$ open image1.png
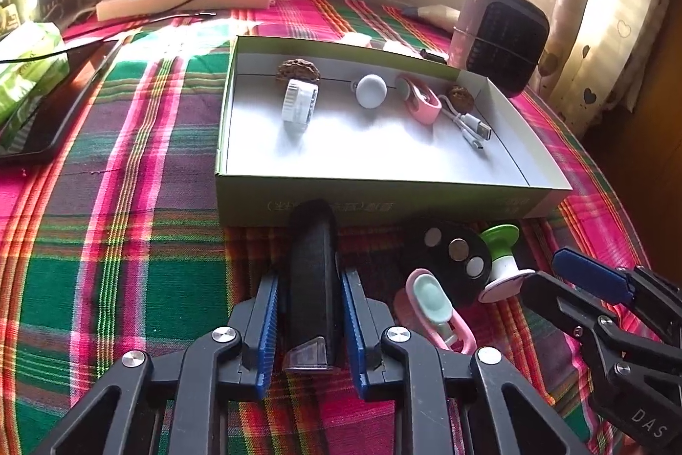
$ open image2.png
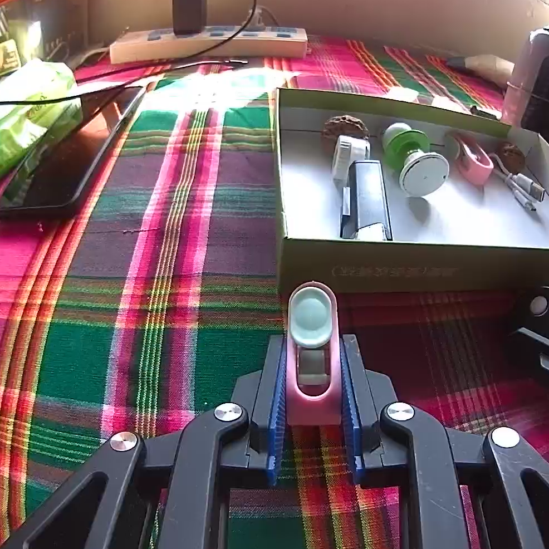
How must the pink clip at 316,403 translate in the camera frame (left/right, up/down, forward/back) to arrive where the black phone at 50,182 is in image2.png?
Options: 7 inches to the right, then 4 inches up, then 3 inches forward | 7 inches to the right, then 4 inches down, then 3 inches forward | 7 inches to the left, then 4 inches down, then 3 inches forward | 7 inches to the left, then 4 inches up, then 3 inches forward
7 inches to the left, then 4 inches up, then 3 inches forward
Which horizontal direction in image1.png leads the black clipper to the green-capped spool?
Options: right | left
right
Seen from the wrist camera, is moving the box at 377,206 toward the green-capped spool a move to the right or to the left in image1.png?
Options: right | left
right
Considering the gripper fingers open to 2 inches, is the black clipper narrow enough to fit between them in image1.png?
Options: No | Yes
Yes
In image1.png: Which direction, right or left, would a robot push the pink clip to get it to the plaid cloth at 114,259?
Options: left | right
left
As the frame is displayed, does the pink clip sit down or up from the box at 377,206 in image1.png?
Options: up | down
down
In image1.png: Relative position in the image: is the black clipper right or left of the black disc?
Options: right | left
left
